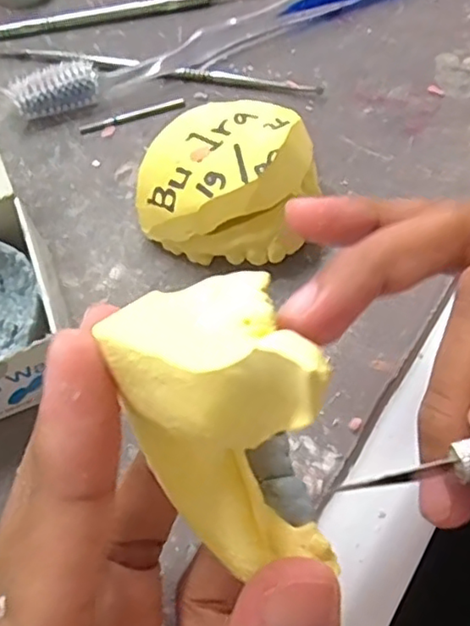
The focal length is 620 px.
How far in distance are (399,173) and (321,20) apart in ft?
0.305

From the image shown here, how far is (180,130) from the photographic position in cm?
21.2

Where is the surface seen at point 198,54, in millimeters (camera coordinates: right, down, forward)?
(-16, -110, 266)

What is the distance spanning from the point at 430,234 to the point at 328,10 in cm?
18.2

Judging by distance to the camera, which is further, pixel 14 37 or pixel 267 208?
pixel 14 37

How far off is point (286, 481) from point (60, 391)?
52 millimetres

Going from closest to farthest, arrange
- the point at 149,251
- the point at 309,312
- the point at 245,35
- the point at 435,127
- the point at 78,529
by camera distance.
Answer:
1. the point at 78,529
2. the point at 309,312
3. the point at 149,251
4. the point at 435,127
5. the point at 245,35

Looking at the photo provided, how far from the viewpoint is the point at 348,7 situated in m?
0.280

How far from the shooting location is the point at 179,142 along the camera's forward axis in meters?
0.208

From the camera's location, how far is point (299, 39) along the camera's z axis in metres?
0.274

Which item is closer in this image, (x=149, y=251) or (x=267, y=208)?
(x=267, y=208)

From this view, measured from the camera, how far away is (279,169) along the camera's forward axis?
196 mm

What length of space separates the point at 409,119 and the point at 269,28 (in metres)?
0.076

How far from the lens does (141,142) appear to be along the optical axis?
0.818 ft

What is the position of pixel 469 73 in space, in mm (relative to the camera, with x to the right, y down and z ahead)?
(98, -100, 259)

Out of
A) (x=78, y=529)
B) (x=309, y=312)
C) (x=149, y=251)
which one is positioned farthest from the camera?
(x=149, y=251)

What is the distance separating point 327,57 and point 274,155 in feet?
0.323

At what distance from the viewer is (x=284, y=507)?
0.121m

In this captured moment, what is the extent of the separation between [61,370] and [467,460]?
0.077 m

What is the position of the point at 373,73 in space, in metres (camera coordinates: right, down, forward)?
(0.058, -0.101, 0.262)

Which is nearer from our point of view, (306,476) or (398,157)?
(306,476)

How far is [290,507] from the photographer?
4.77 inches

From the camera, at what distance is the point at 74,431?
3.65 inches
